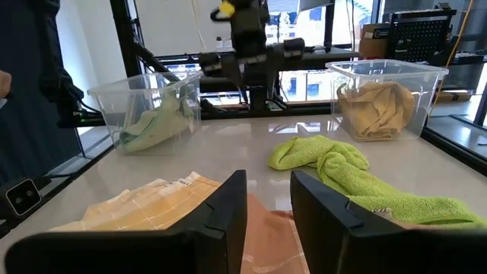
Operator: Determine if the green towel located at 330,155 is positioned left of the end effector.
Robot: No.
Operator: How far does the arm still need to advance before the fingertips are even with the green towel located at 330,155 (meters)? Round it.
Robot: ~0.29 m.
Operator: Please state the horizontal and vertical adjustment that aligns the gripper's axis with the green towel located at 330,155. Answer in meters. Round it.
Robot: Right 0.13 m and down 0.12 m.
